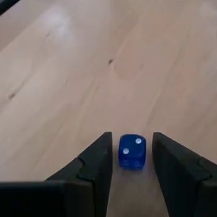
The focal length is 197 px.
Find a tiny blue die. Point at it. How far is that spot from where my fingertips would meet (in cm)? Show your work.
Where the fingertips would meet: pixel (135, 141), depth ≈ 10.9 cm
Tiny blue die: pixel (133, 151), depth ≈ 9.7 cm
Forward = object depth - fingertip depth = 9.7 - 10.9 = -1.2 cm
Right of the fingertips ≈ -0.2 cm
Down from the fingertips ≈ 0.3 cm
Distance = √(forward² + right² + down²) = √((-1.2)² + (-0.2)² + 0.3²) = 1.3 cm
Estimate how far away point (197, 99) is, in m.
0.129
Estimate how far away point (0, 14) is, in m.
0.211
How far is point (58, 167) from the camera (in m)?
0.110
